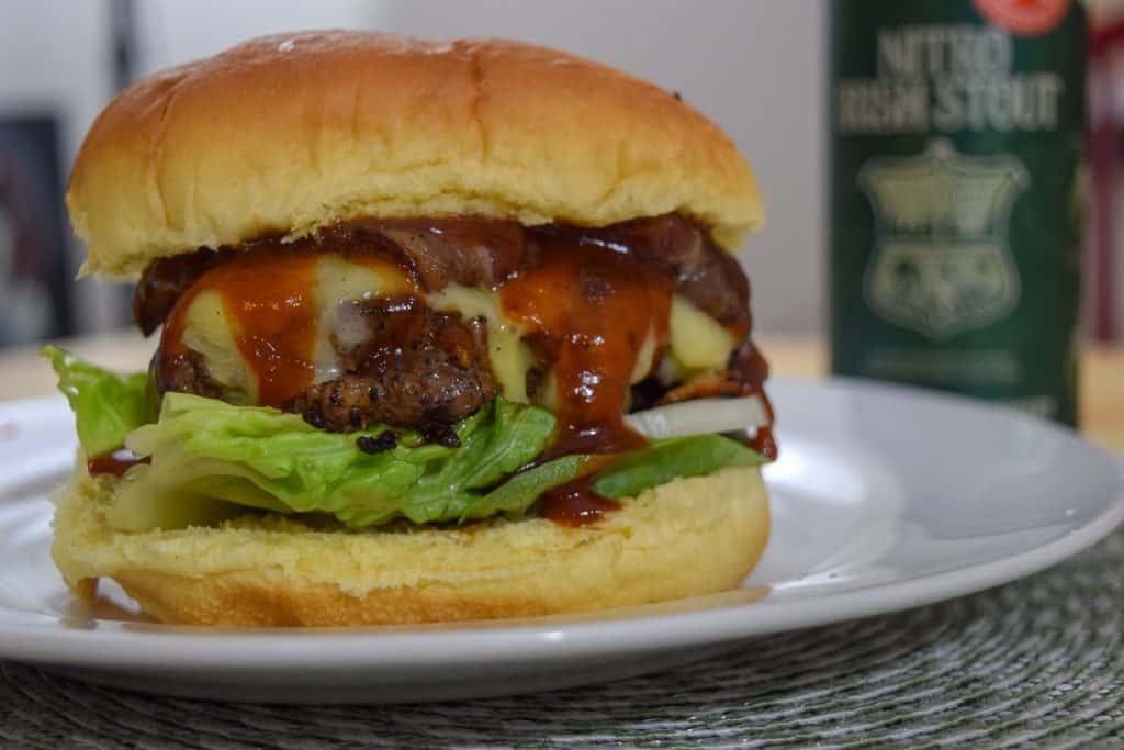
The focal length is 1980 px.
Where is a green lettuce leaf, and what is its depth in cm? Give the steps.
Position in the image: (335, 465)
Endpoints: (82, 441), (762, 459)
Size in the image = √((762 − 82)² + (459 − 441)²) = 680 px
True size ≈ 10.4 cm
Distance = focal length × true size / size in the image = 1980 × 10.4 / 680 = 30.3 cm
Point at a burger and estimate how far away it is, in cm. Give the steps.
Position in the image: (415, 340)
Endpoints: (44, 353), (757, 353)
Size in the image = 757 − 44 = 713 px
True size ≈ 11.0 cm
Distance = focal length × true size / size in the image = 1980 × 11.0 / 713 = 30.5 cm
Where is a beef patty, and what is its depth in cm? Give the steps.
Position in the image: (444, 344)
Endpoints: (147, 331), (745, 286)
Size in the image = √((745 − 147)² + (331 − 286)²) = 600 px
True size ≈ 9.2 cm
Distance = focal length × true size / size in the image = 1980 × 9.2 / 600 = 30.4 cm
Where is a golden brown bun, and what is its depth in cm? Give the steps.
Position in the image: (423, 562)
Endpoints: (63, 573), (765, 540)
Size in the image = √((765 − 63)² + (573 − 540)²) = 703 px
True size ≈ 10.6 cm
Distance = focal length × true size / size in the image = 1980 × 10.6 / 703 = 29.9 cm
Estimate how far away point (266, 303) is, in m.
0.30
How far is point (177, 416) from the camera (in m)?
0.29
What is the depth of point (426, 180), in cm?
30.1
